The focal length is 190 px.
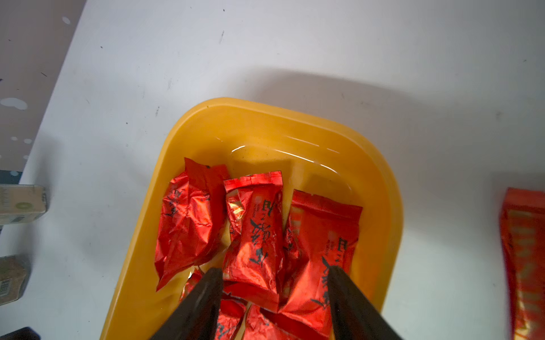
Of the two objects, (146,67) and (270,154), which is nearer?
(270,154)

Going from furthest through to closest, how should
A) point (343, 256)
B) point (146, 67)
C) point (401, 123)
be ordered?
point (146, 67)
point (401, 123)
point (343, 256)

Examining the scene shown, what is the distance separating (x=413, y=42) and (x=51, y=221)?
48.1 centimetres

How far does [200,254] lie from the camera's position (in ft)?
0.502

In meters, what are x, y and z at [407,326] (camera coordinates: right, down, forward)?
(0.098, 0.108, 0.139)

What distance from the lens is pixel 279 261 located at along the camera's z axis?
0.468 ft

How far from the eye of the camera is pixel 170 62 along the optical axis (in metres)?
0.239

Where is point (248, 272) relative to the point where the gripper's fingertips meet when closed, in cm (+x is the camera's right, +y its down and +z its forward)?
(-1.8, 2.1, 4.5)

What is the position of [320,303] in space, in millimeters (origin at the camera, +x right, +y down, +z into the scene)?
(33, 86, 130)

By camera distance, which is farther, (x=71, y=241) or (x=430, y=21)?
(x=71, y=241)

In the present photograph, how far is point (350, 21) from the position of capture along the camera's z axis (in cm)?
17.7

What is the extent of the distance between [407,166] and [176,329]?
0.171 metres

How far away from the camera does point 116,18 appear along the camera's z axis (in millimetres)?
283

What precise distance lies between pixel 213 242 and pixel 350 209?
11.4 cm

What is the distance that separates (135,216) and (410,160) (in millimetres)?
288

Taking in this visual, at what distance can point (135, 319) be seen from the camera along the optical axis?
0.470 ft

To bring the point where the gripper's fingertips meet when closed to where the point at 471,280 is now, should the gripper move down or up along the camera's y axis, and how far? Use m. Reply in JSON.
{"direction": "down", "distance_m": 0.021}

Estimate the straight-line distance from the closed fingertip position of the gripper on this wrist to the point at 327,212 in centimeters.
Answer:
6.7

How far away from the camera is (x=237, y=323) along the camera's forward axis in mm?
149

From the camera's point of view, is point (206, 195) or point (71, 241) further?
point (71, 241)

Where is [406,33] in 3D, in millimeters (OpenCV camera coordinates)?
(113, -107, 162)

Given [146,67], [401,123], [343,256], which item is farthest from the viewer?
[146,67]

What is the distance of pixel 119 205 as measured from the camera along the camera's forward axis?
23.7 cm

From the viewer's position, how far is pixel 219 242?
0.576ft

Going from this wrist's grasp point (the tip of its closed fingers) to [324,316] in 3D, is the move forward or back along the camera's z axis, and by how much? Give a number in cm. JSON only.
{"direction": "forward", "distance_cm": 3.3}

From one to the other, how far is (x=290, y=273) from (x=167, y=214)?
10.1cm

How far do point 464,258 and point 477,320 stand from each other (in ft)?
0.120
